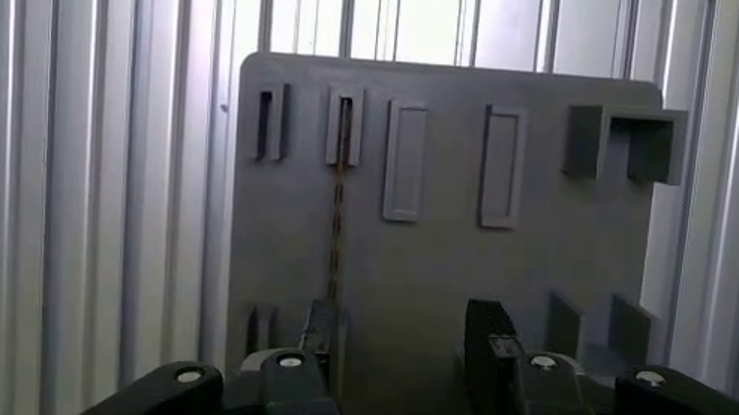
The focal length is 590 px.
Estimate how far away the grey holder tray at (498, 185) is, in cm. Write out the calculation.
True size ~ 20.5 cm
Edges: (232, 253), (641, 283)
Apparent size = sqrt((641 - 232)**2 + (283 - 253)**2) = 410 px
Depth = focal length * true size / apparent size = 590 * 20.5 / 410 = 29.5 cm
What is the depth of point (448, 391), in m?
0.30
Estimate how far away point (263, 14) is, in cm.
28.7
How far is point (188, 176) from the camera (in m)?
0.29
